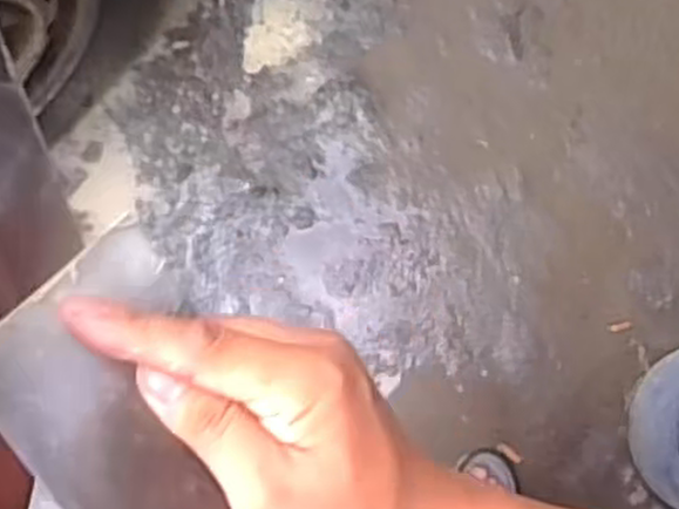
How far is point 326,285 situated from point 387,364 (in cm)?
15.7

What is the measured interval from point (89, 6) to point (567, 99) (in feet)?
2.42

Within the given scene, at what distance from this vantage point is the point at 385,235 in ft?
4.70

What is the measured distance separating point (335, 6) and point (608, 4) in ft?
1.50

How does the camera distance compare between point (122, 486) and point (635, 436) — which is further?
point (635, 436)

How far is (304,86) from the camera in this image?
4.828ft

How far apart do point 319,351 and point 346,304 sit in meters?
1.13

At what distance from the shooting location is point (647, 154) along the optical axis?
4.713ft

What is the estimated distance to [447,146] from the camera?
4.739 ft

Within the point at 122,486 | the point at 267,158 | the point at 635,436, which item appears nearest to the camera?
the point at 122,486

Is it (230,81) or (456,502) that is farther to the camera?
(230,81)

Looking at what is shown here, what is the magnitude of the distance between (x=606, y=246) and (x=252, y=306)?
1.890 feet

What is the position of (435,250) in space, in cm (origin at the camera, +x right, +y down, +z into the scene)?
(15.7, -0.6, 143.6)

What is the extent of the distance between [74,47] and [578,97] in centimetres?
77.6

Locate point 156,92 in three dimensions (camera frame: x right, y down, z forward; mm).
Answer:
(-284, -255, 1477)

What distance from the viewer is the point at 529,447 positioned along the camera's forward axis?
4.508ft

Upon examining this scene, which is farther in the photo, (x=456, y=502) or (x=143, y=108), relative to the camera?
(x=143, y=108)

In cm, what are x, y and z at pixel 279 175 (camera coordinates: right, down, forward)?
(-9.1, -12.4, 144.7)

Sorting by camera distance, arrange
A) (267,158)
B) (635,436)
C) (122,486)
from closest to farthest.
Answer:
(122,486) < (635,436) < (267,158)

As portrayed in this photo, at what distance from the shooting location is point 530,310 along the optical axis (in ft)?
4.54

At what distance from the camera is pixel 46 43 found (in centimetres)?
125.7

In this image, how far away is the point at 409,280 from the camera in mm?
1441

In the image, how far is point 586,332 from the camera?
54.93 inches
